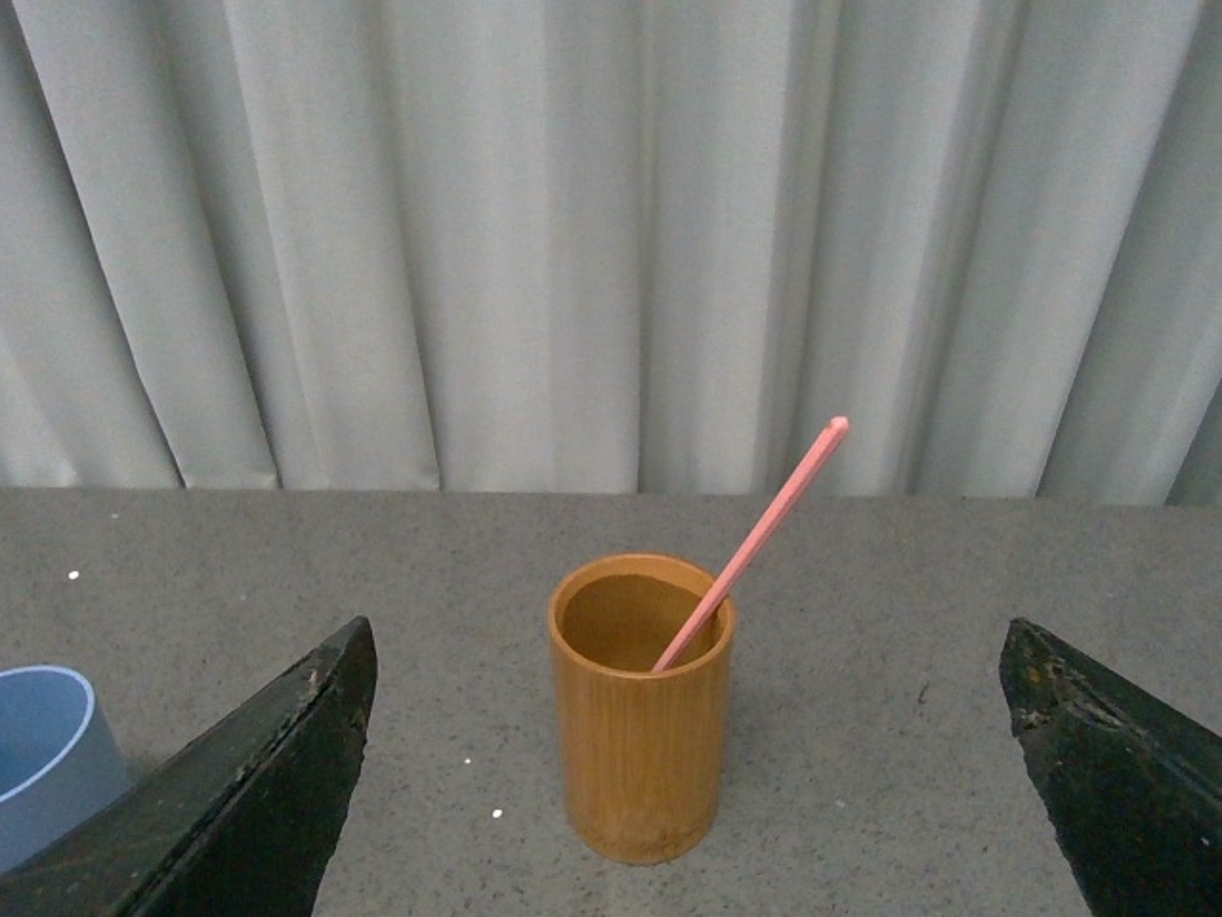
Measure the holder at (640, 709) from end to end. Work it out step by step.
Real span ~ 14.7 cm
Opposite edges: (642, 554), (642, 864)
Apparent span = 864 - 554 = 310 px
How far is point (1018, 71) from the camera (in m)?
0.530
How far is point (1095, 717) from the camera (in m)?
0.082
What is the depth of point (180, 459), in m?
0.634
